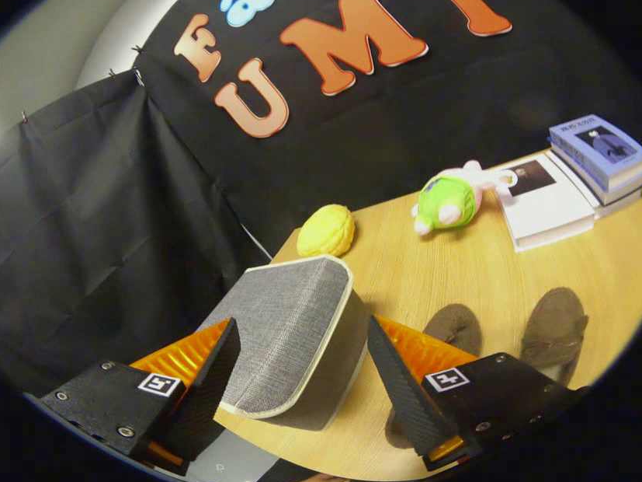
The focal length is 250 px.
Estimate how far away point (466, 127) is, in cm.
56.1
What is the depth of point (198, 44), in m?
0.788
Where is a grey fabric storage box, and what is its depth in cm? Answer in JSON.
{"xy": [293, 305], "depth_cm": 27.0}
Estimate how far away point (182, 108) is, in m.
1.039
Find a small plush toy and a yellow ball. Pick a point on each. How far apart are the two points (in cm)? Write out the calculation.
Small plush toy: pixel (449, 200), depth ≈ 39.9 cm
Yellow ball: pixel (324, 237), depth ≈ 60.3 cm
Difference across the image ≈ 22.6 cm
Depth difference = 60.3 - 39.9 = 20.4 cm
Distance = √(difference across the image² + depth difference²) = √(22.6² + 20.4²) = 30.4 cm
